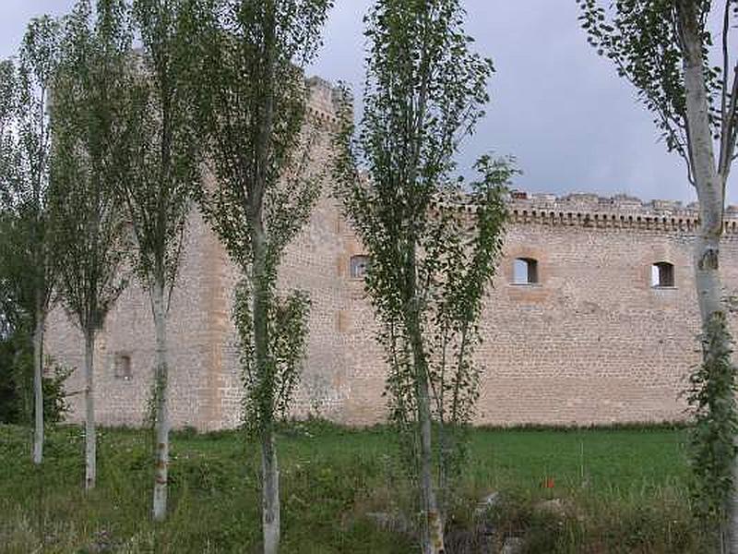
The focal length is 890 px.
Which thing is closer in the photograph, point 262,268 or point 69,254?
point 262,268

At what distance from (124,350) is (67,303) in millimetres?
8525

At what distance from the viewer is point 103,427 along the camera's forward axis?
19.3m

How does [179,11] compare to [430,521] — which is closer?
[430,521]

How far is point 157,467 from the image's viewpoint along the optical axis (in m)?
9.07

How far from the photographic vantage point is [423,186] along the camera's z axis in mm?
6562

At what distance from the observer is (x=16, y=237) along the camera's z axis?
39.4 feet

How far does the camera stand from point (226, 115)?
809cm

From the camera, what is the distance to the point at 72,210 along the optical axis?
440 inches

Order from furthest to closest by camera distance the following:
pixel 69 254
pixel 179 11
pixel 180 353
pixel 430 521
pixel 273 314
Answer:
pixel 180 353, pixel 69 254, pixel 179 11, pixel 273 314, pixel 430 521

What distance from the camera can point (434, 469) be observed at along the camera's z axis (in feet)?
22.5

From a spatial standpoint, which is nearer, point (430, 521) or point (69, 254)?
point (430, 521)

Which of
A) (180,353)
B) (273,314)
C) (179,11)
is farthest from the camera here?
(180,353)

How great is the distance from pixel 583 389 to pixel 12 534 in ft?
59.3

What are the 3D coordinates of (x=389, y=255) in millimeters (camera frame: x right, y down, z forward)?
(154, -161, 6582)

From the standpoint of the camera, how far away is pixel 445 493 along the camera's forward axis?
22.0 ft

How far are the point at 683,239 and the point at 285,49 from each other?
65.9 ft

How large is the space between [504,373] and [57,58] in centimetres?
1480

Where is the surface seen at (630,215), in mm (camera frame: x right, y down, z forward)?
(7382, -1732, 25078)

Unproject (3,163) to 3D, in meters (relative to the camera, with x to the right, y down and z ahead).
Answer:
(-5.01, -1.55, 12.16)

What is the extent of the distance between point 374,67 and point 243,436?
3.50 metres

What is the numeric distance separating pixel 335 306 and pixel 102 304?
10.0 metres

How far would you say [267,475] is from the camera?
7637 mm
